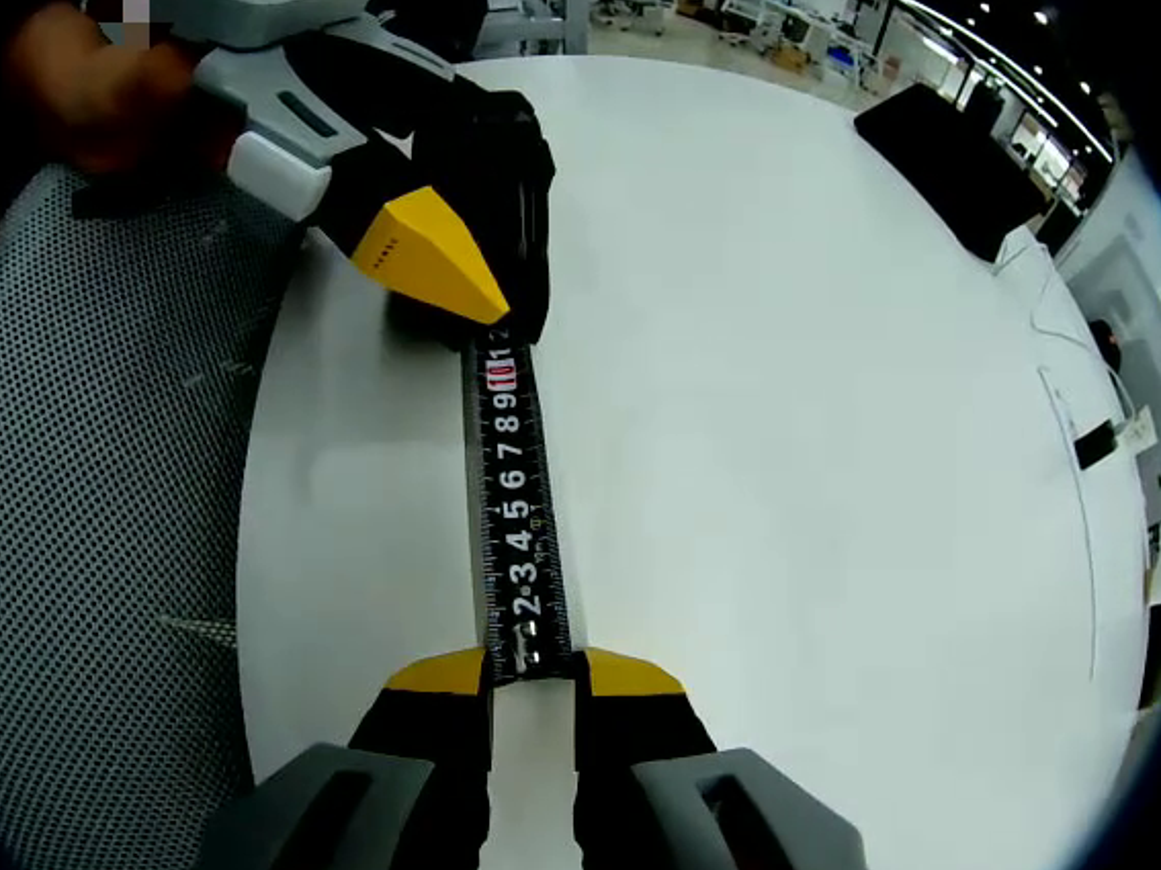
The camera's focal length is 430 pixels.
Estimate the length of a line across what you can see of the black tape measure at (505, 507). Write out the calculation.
Physical span ≈ 2.3 cm
Edges: (473, 511), (552, 502)
Span in the image = √((552 − 473)² + (511 − 502)²) = 80 px
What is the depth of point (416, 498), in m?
0.143
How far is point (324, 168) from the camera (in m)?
0.097
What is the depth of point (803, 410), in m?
0.157
